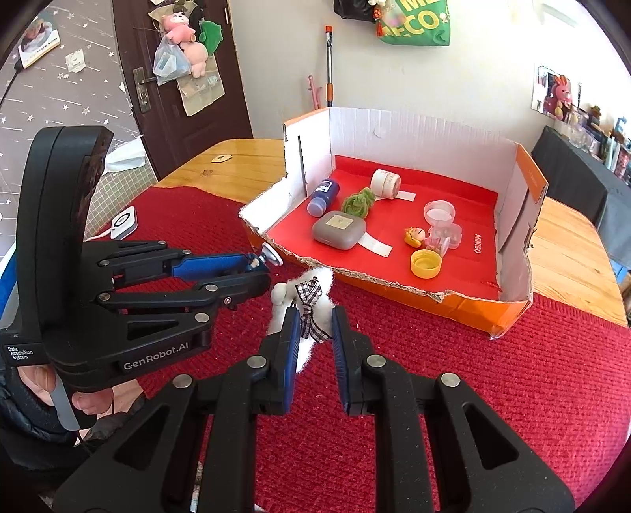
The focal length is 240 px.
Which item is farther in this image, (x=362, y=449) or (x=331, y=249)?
(x=331, y=249)

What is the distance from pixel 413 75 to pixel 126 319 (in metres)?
1.331

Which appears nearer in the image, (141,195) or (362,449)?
(362,449)

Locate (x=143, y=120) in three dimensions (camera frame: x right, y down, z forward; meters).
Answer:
(-0.873, -0.671, 0.890)

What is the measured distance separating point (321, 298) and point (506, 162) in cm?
29.5

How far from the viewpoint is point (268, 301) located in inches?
8.71

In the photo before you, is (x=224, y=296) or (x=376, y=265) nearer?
(x=224, y=296)

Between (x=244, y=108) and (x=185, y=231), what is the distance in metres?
1.556

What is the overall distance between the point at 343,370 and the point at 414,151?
1.028 feet

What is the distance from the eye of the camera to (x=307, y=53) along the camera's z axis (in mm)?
1028

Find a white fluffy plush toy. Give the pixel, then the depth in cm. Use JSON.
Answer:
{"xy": [311, 294], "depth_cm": 12.6}

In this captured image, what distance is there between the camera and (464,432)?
0.042 metres

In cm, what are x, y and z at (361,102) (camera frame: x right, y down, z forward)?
(25.9, -81.0, 112.4)

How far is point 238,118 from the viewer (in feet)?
4.837

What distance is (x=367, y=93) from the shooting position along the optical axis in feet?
3.521

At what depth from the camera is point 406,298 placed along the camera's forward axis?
0.189 m

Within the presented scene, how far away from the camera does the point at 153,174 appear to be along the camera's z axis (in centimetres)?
102.1

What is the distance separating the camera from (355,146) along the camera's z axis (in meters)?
0.341
